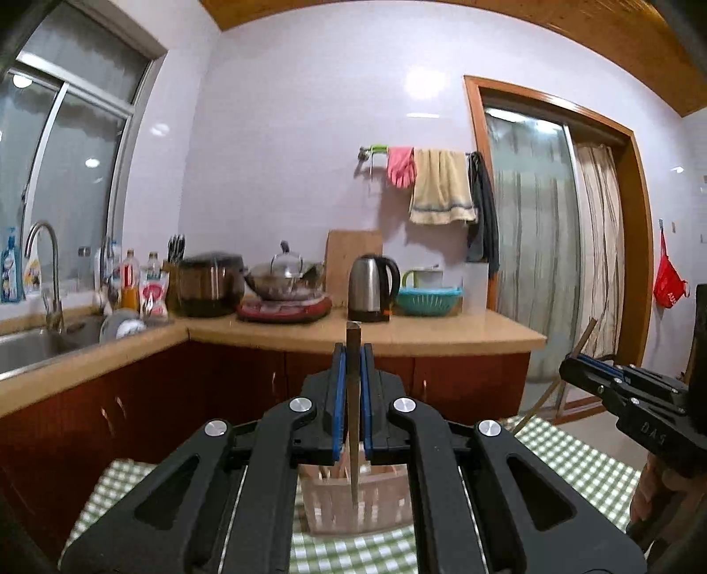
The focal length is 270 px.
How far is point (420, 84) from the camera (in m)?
1.176
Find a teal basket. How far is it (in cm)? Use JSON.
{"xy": [416, 301], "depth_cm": 99.7}
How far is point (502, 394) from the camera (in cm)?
69.2
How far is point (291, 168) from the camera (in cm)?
128.3
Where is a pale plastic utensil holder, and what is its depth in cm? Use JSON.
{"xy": [384, 489], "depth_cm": 26.6}
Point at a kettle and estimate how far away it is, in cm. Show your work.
Position in the image: (371, 296)
Opposite edges: (348, 286), (398, 290)
Span in the image = √((398 − 348)² + (290 − 286)²) = 50 px
True span ≈ 17.7 cm
Depth = focal length × true span / span in the image = 270 × 17.7 / 50 = 95.6 cm
